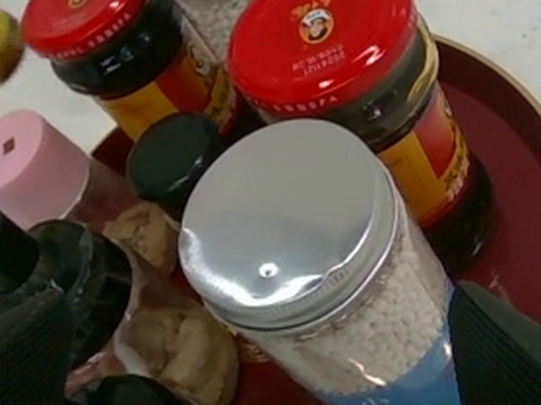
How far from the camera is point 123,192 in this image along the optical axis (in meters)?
0.38

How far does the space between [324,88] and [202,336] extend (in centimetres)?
13.6

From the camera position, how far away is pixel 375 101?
241 millimetres

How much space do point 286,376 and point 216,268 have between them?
0.16 m

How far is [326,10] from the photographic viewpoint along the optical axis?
0.820 ft

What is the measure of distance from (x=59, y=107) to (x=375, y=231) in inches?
15.97

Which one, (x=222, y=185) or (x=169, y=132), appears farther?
(x=169, y=132)

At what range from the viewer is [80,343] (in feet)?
0.89

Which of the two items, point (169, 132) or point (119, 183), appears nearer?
point (169, 132)

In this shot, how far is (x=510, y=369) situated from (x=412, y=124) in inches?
6.24

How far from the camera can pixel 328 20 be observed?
24.7cm

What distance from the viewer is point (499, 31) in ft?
1.30

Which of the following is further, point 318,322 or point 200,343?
point 200,343

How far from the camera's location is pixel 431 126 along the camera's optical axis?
268 mm

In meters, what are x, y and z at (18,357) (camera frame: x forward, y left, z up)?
(0.118, 0.039, -0.024)

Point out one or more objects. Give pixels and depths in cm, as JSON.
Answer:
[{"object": "pink bottle", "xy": [28, 161], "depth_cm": 32.9}]

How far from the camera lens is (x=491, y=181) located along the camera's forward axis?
347mm

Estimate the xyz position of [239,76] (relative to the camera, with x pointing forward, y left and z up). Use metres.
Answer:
(0.253, 0.010, 0.042)
